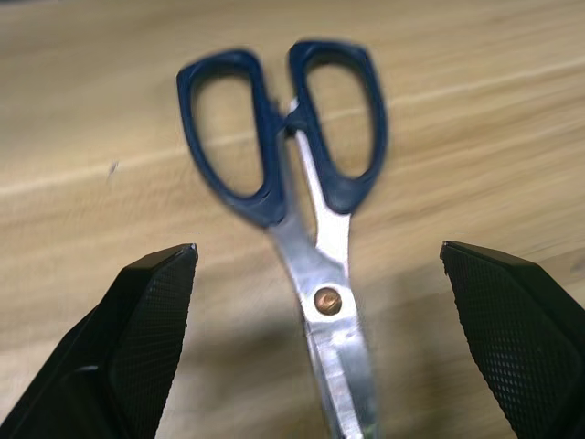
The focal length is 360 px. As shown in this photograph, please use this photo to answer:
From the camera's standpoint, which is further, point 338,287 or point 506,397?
point 338,287

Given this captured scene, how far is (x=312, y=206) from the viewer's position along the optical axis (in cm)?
14.3

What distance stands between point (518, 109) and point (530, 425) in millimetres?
143

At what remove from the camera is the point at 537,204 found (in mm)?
147

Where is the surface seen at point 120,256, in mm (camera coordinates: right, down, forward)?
(-65, 14, 136)

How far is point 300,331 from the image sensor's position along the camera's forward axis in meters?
0.129

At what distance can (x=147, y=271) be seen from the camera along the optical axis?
7.6 centimetres

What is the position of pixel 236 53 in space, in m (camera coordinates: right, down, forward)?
(-0.025, -0.073, 0.157)

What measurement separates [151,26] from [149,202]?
9.1 centimetres

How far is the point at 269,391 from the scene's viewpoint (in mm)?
122

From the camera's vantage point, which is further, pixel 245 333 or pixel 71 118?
pixel 71 118

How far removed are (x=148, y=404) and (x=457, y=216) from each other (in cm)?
12.5

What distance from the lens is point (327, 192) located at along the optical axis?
0.141 m

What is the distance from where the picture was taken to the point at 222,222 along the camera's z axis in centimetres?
14.1

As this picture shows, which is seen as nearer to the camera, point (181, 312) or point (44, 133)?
point (181, 312)

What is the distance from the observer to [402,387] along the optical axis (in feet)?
0.393

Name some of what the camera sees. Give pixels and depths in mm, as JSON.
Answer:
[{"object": "blue-handled scissors", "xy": [302, 210], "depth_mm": 142}]
